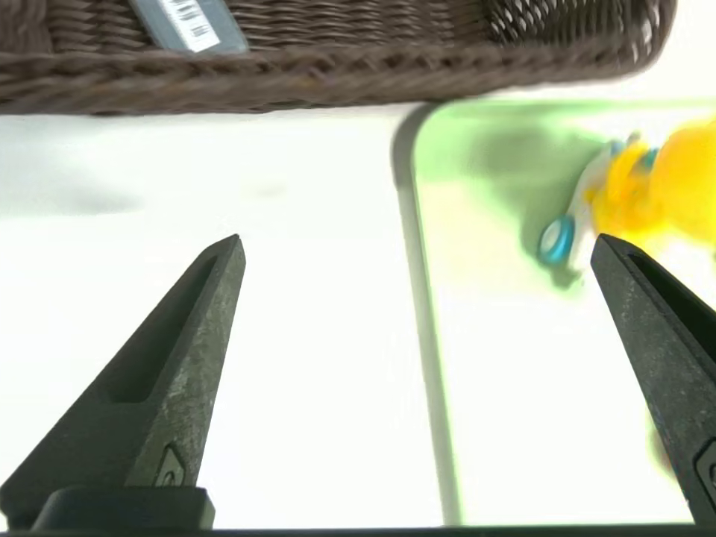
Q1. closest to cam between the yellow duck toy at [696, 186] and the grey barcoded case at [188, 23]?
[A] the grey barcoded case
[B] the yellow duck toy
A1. [B] the yellow duck toy

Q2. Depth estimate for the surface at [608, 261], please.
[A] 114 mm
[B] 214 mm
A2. [A] 114 mm

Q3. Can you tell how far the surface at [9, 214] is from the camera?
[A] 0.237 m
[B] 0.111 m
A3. [A] 0.237 m

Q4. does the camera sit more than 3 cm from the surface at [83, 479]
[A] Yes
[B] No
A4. [A] Yes

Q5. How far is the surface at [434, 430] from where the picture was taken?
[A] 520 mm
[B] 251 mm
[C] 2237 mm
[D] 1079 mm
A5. [B] 251 mm

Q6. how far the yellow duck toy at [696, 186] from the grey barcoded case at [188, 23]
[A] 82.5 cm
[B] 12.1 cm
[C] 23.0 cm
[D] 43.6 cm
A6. [C] 23.0 cm

